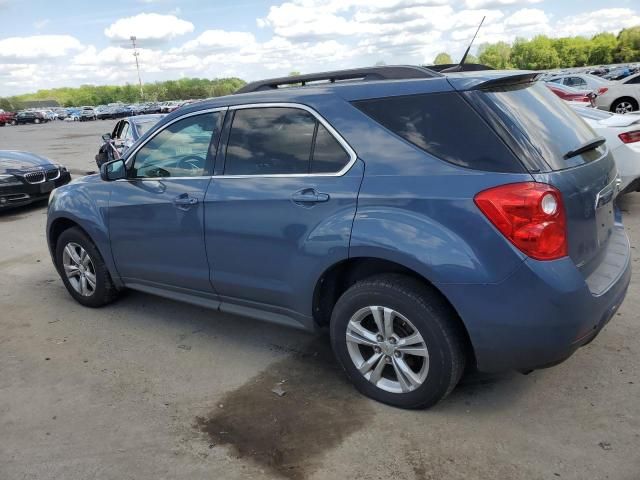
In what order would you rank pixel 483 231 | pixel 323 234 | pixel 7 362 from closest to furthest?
pixel 483 231 → pixel 323 234 → pixel 7 362

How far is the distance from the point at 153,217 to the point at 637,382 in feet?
10.8

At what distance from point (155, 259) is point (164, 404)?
121cm

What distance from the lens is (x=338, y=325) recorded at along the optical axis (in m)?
3.30

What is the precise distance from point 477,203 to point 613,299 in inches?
38.5

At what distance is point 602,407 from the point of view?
3119 mm

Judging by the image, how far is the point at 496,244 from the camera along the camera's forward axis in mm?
2695

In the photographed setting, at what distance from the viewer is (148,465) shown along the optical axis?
286cm

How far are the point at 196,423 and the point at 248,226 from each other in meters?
1.19

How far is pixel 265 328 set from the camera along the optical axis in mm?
4477

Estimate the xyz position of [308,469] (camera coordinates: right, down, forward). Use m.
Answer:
(-0.06, 1.11, 2.77)

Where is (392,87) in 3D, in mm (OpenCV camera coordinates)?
(394, -829, 3125)

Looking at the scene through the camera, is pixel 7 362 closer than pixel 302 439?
No

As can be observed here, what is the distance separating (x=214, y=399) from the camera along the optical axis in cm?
347

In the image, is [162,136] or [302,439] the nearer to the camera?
[302,439]

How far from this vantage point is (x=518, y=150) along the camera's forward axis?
9.02 ft

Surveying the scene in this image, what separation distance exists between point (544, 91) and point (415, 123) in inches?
37.6

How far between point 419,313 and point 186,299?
6.35 ft

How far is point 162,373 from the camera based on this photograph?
3.82 m

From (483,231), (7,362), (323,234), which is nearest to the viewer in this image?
(483,231)

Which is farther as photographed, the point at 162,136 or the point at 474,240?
the point at 162,136

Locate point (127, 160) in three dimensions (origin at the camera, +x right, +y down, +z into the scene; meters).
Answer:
(-1.48, -0.61, 4.43)

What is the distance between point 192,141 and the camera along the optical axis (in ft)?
13.2
